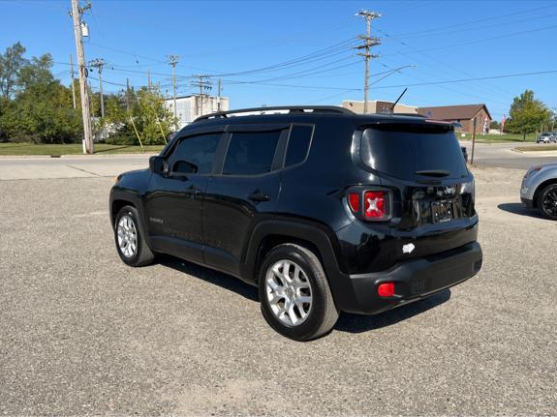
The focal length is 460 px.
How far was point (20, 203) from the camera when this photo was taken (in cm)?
1030

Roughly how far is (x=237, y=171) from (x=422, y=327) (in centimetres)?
208

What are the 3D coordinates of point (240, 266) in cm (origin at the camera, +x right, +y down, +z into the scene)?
(-32, 50, 399)

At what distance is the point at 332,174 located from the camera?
3354 millimetres

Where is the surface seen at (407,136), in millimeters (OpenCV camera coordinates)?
(981, -546, 3542)

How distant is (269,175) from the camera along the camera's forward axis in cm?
378

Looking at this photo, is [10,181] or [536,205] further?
[10,181]

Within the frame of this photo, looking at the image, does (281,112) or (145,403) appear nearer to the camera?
(145,403)

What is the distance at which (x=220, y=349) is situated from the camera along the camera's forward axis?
11.5ft

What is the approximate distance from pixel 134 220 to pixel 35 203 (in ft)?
20.3

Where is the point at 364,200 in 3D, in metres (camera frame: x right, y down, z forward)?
(0.59, -0.05, 3.19)

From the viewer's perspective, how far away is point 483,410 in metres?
2.78

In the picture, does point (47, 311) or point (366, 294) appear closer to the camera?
point (366, 294)

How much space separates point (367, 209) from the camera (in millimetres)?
3198

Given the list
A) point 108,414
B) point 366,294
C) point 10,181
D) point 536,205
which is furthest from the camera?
point 10,181

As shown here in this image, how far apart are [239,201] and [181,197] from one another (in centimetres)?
95

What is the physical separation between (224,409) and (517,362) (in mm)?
2152

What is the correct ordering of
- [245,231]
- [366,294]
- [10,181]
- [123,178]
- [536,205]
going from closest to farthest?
[366,294], [245,231], [123,178], [536,205], [10,181]

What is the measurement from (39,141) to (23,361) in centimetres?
4576

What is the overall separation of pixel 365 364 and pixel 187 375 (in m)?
1.25

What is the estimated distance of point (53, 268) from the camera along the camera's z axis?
18.4 feet

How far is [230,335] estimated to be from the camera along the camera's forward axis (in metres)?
3.76

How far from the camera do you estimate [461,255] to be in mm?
3701
